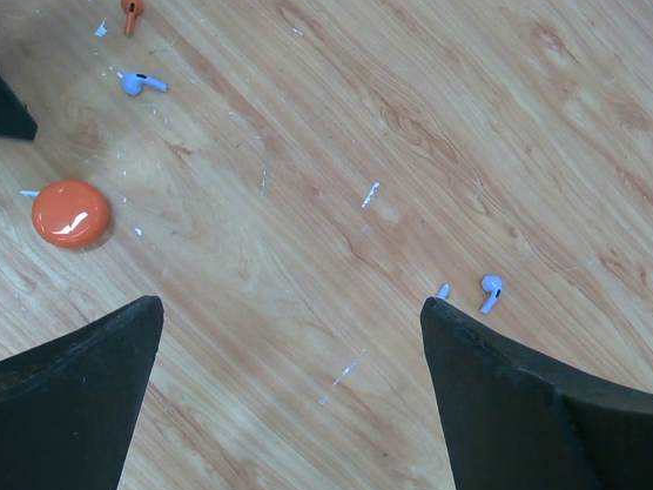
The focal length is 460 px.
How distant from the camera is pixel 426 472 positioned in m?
0.357

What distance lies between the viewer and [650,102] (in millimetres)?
480

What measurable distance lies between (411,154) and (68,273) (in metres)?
0.290

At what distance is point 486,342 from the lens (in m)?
0.105

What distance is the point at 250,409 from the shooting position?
0.334m

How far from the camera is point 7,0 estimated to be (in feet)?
1.122

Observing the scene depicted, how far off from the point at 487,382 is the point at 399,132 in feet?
1.091

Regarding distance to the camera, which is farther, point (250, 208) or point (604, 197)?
point (604, 197)

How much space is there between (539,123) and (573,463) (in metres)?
0.436

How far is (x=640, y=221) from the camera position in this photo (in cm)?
45.1

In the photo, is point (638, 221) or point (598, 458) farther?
point (638, 221)

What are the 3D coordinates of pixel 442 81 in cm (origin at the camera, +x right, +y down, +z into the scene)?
(10.6, -15.0, 42.4)

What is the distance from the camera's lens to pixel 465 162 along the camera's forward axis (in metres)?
0.415

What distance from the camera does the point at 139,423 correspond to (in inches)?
12.36

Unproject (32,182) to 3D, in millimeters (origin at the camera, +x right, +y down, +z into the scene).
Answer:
(-215, -46, 324)

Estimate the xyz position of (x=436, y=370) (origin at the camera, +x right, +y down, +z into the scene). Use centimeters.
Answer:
(3.3, 3.7, 13.7)

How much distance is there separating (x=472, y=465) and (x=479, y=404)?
0.054 ft

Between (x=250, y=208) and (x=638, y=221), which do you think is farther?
(x=638, y=221)

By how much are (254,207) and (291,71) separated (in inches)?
4.92

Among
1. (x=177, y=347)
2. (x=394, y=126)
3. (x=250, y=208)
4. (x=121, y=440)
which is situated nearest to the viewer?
(x=121, y=440)

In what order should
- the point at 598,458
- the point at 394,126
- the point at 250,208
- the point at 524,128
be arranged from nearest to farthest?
the point at 598,458 < the point at 250,208 < the point at 394,126 < the point at 524,128

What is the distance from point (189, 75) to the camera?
0.367m

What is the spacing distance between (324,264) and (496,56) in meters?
0.268
